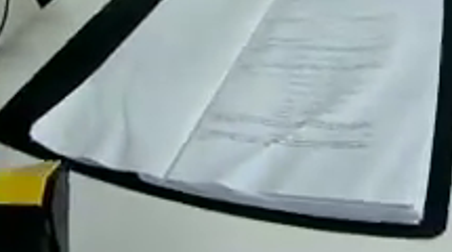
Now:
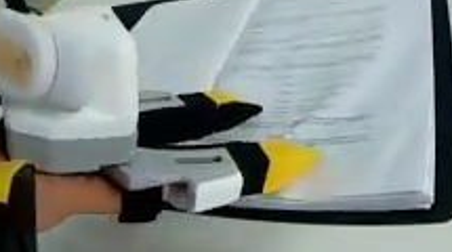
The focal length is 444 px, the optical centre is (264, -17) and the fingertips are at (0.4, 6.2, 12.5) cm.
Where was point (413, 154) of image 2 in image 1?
[408, 165]
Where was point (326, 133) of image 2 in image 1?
[328, 137]
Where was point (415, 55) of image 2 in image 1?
[420, 66]
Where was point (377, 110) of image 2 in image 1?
[378, 118]
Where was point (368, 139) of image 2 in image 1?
[367, 147]
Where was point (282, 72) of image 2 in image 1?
[291, 72]
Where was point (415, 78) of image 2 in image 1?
[418, 89]
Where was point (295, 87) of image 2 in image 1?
[302, 88]
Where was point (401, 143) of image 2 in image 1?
[398, 153]
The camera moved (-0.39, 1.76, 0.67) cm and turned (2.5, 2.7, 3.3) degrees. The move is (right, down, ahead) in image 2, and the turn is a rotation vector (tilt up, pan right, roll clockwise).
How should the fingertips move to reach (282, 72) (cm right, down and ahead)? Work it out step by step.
Same point in image 1: (291, 72)
Lens distortion: small
Corrected for the turn = (291, 72) rotated by (-2.5, -2.7, -3.3) degrees = (276, 91)
Disparity in y = 91 - 72 = 19 px
Pixels from centre = 91 - (-17) = 108 px
Depth = (focal length * move down - pixels from centre * move ahead) / disparity = (444 * 1.76 - 108 * 0.67) / 19 = (781.44 - 72.36) / 19 = 709.08 / 19 = 37.3 cm
Right of the camera ~ 1.6 cm
Down from the camera ~ 7.6 cm
Offset = (right, down, depth) - fingertips = (1.6, 7.6, 37.3) - (0.4, 6.2, 12.5) = (1.2, 1.4, 24.8) cm
Between the fingers? no
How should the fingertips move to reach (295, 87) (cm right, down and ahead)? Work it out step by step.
Same point in image 1: (302, 88)
Lens distortion: small
Corrected for the turn = (302, 88) rotated by (-2.5, -2.7, -3.3) degrees = (288, 107)
Disparity in y = 107 - 87 = 20 px
Pixels from centre = 107 - (-17) = 124 px
Depth = (focal length * move down - pixels from centre * move ahead) / disparity = (444 * 1.76 - 124 * 0.67) / 20 = (781.44 - 83.08) / 20 = 698.36 / 20 = 34.9 cm
Right of the camera = (x - centre x) * depth / focal length = (295 - 264) * 34.9 / 444 = 2.4 cm
Down from the camera = (y - centre y) * depth / focal length = (87 - (-17)) * 34.9 / 444 = 8.2 cm
Offset = (right, down, depth) - fingertips = (2.4, 8.2, 34.9) - (0.4, 6.2, 12.5) = (2.0, 2.0, 22.4) cm
Between the fingers? no
